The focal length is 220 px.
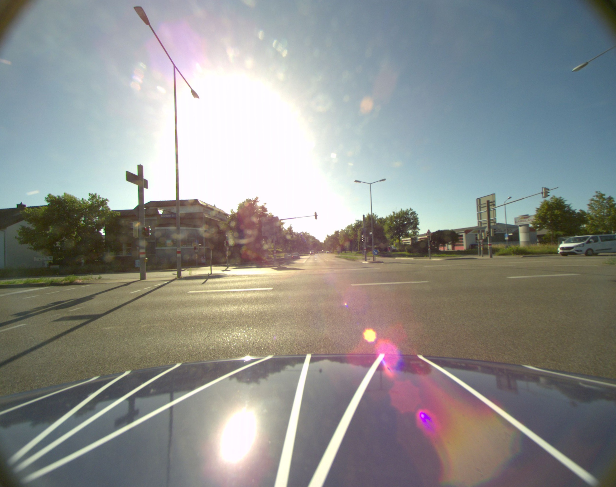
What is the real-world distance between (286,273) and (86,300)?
9.09m

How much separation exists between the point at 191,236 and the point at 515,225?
214 ft

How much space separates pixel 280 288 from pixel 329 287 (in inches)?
77.7

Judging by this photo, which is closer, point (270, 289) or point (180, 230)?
point (270, 289)

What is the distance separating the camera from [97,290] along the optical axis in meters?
9.42

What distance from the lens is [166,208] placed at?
42.6 meters

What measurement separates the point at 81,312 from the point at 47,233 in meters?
35.8

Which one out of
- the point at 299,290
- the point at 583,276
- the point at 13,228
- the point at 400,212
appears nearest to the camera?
the point at 299,290

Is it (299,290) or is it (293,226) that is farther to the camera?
(293,226)

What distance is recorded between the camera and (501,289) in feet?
24.5

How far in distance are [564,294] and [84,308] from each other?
1456 centimetres

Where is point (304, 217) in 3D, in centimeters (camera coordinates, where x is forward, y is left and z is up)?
(2451, 53, 325)

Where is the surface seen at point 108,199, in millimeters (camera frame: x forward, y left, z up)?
(32071, 29821, 6850)

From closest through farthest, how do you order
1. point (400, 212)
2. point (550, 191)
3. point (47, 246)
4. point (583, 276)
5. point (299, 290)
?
point (299, 290), point (583, 276), point (550, 191), point (47, 246), point (400, 212)

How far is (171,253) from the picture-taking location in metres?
35.2

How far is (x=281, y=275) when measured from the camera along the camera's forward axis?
12.8m

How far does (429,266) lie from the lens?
16.4 meters

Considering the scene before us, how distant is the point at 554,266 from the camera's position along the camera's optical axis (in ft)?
40.1

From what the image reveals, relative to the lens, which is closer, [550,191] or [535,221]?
[550,191]

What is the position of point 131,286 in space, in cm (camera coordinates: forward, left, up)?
(1000, 821, -188)

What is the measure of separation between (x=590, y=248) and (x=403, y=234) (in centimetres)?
3359

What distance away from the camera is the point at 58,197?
28.5m

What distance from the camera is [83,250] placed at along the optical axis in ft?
94.2
